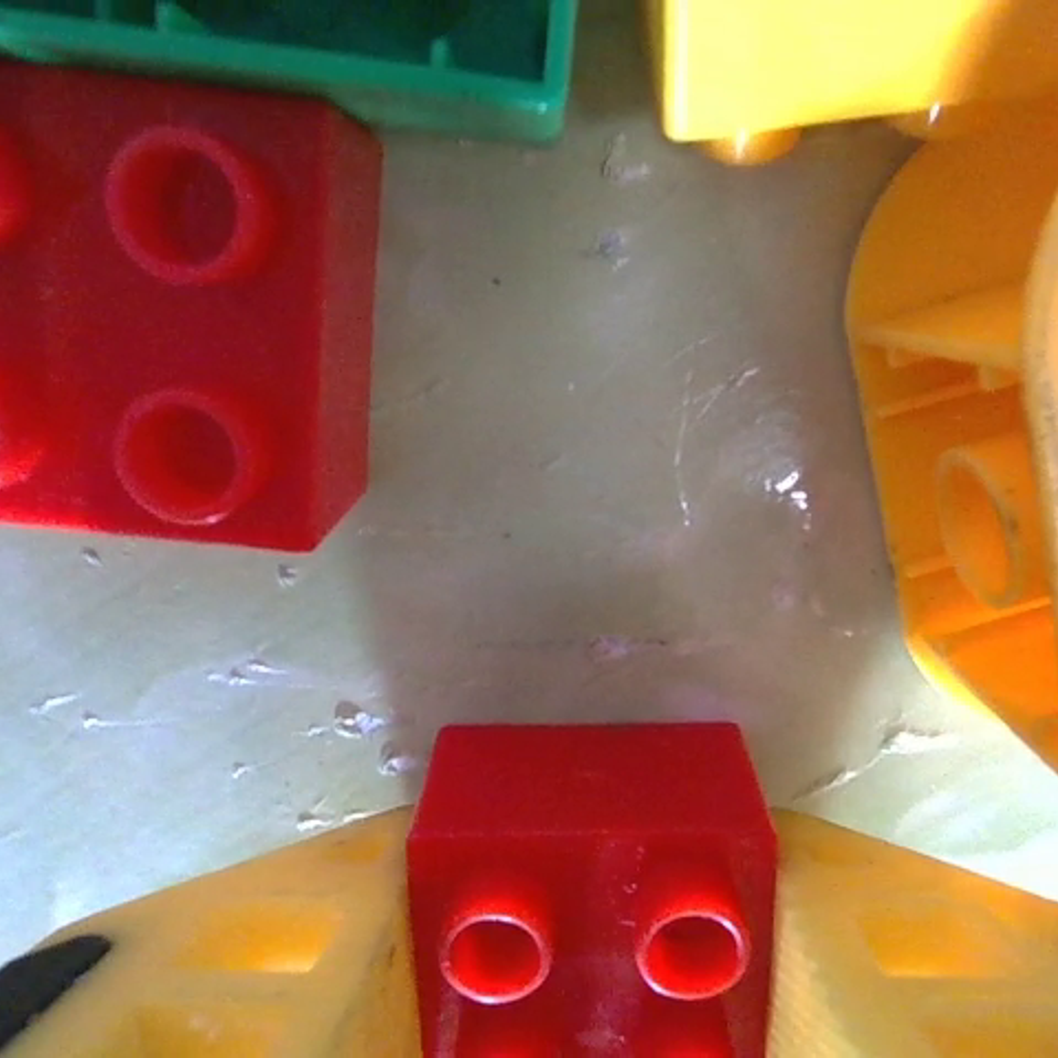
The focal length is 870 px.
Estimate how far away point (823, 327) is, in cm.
8.0
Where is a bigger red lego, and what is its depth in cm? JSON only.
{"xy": [109, 287], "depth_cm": 5.7}
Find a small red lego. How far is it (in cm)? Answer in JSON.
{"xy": [587, 871], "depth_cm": 7.4}
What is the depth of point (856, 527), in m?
0.085
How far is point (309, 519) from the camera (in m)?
0.063
